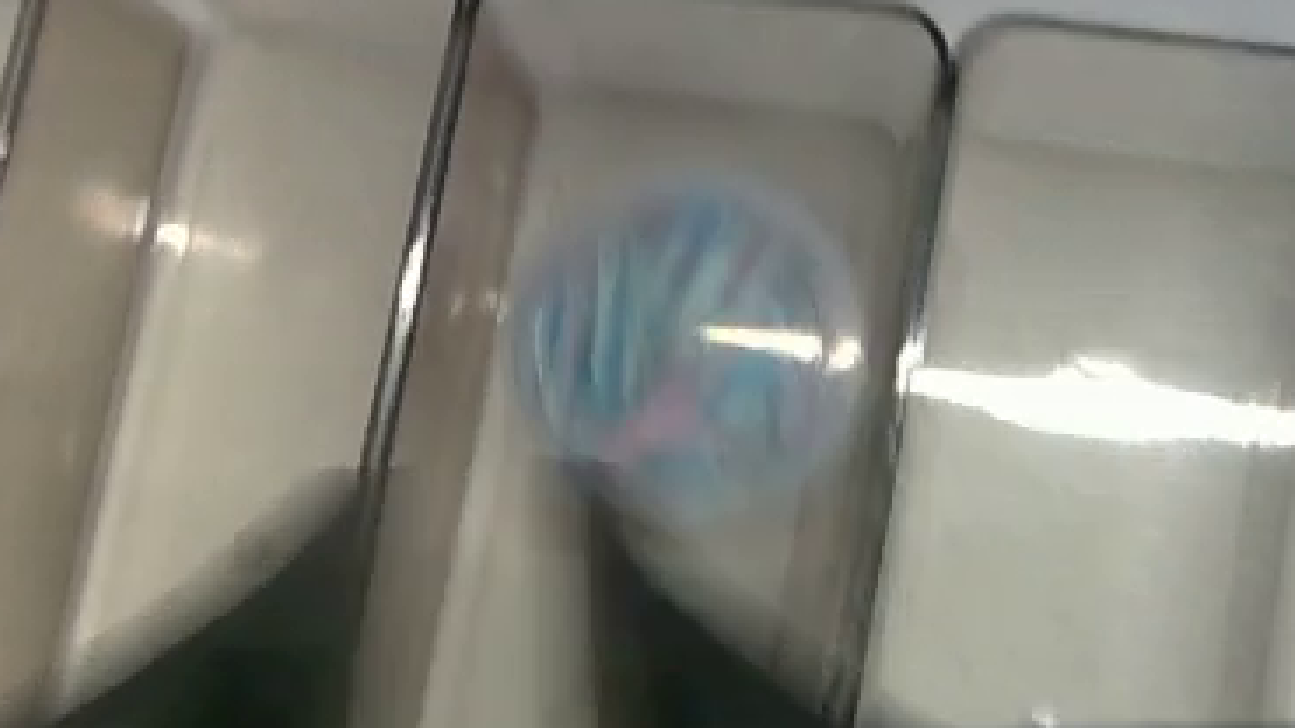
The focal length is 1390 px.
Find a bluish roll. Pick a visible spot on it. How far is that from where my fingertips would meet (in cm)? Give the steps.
Where the fingertips would meet: at (472, 497), depth ≈ 14.9 cm
Bluish roll: at (691, 334), depth ≈ 22.0 cm
Ahead = object depth - fingertip depth = 22.0 - 14.9 = 7.1 cm
Right of the fingertips ≈ 3.2 cm
Down from the fingertips ≈ -1.7 cm
Total distance = √(ahead² + right² + down²) = √(7.1² + 3.2² + (-1.7)²) = 8.0 cm
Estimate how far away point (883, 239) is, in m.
0.255
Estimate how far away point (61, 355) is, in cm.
26.2
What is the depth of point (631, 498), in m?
0.220
